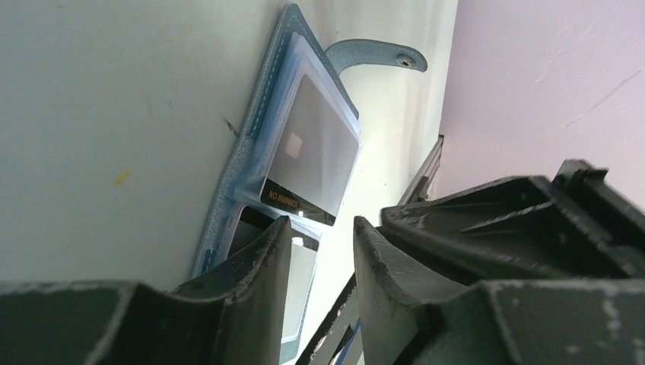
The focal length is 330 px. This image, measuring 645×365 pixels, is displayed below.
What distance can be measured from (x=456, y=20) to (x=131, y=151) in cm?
71.5

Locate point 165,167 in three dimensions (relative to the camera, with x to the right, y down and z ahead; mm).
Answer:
(-47, -5, 97)

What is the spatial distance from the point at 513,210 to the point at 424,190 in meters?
0.396

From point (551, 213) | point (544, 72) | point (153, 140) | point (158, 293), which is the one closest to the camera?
point (158, 293)

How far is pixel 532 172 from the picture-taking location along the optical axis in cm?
68.7

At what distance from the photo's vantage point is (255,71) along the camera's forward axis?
0.410 feet

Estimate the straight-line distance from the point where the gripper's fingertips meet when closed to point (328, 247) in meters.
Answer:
0.088

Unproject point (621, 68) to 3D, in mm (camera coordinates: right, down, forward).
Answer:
(514, -201, 562)

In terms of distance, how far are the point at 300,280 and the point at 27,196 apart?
0.458ft

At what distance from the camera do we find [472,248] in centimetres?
14.6

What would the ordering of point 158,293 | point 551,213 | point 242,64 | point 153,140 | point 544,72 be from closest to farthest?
point 158,293
point 153,140
point 242,64
point 551,213
point 544,72

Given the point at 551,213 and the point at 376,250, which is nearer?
the point at 376,250

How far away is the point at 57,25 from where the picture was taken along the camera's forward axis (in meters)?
0.066

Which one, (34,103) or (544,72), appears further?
(544,72)

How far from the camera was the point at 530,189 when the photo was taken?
0.532ft

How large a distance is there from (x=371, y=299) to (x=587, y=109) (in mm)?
722

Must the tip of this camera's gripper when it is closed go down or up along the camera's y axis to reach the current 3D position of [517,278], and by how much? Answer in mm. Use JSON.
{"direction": "down", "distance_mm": 22}

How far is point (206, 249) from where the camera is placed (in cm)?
11.6

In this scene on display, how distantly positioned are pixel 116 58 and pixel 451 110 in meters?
0.729

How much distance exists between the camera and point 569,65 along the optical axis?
1.942 feet

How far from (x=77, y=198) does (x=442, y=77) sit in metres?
0.594

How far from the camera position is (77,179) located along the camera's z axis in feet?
0.247

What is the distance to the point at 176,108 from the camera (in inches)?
3.78

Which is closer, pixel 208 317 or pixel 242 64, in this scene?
pixel 208 317

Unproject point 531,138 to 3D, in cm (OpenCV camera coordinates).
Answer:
(42.5, -9.2, 66.5)

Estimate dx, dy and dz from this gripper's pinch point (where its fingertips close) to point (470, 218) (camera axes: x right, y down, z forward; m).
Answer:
(0.075, 0.000, 0.014)

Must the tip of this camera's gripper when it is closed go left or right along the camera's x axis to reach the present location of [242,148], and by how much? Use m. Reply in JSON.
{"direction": "left", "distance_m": 0.029}
